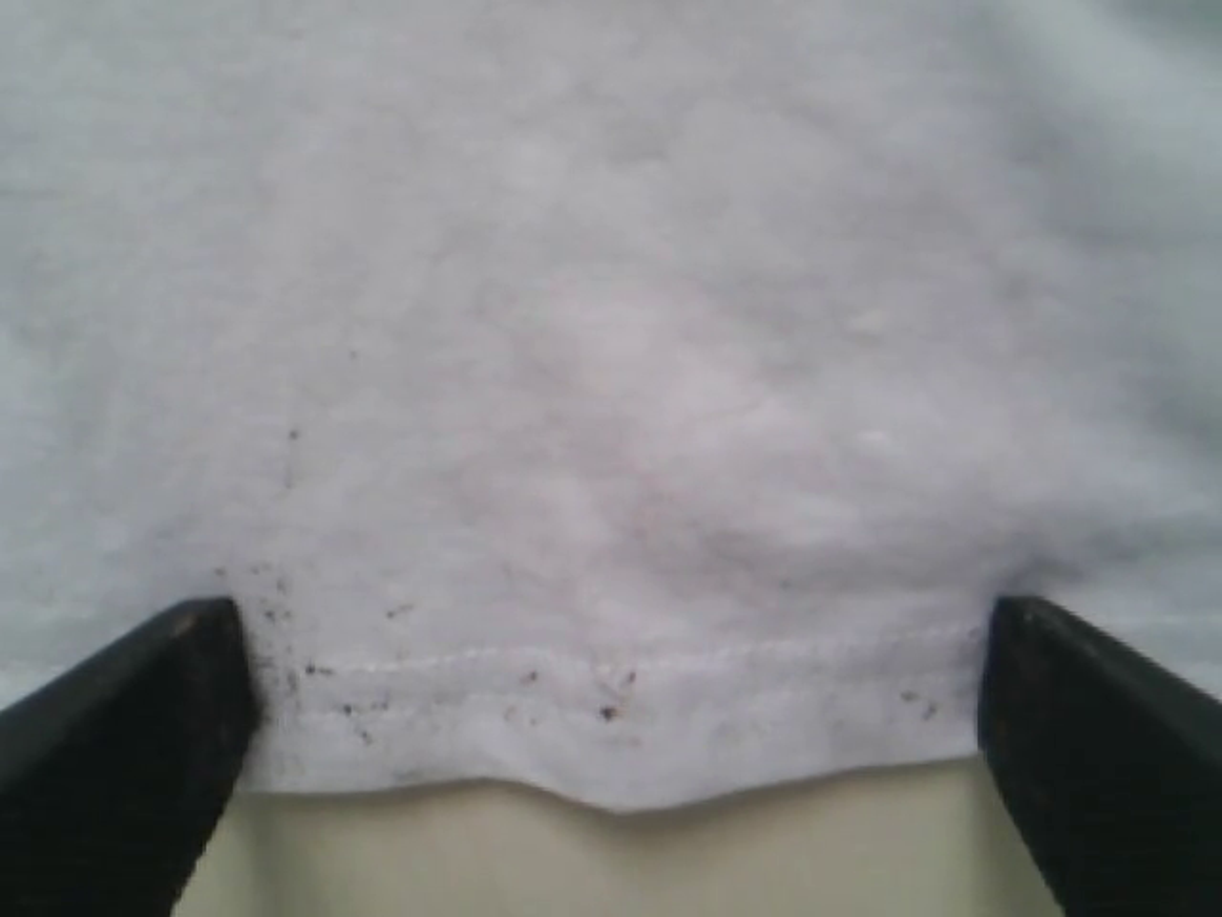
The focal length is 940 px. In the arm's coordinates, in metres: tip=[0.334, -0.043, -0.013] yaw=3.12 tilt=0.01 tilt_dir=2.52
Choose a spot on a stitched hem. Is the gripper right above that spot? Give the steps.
Stitched hem: at (613, 679)
Spot straight below the gripper: (620, 653)
Error right in the picture ≈ -0.001 m
Error up in the picture ≈ -0.004 m
Picture right, in the arm's axes = (cos(yaw), sin(yaw)) = (cos(3.12), sin(3.12)) = (-1.000, 0.022)
Picture up, in the arm's axes = (-sin(yaw), cos(yaw)) = (-0.022, -1.000)
Move = error right * picture right + error up * picture up = -0.001 * (-1.000, 0.022) + (-0.004) * (-0.022, -1.000) = (0.001, 0.004) m
Target = tip + move = (0.334, -0.043) + (0.001, 0.004) = (0.335, -0.039) m
Distance to move = sqrt(0.001^2 + 0.004^2) = 0.004 m
Lined up (within 0.02 m)? 0.004 < 0.02, so yes
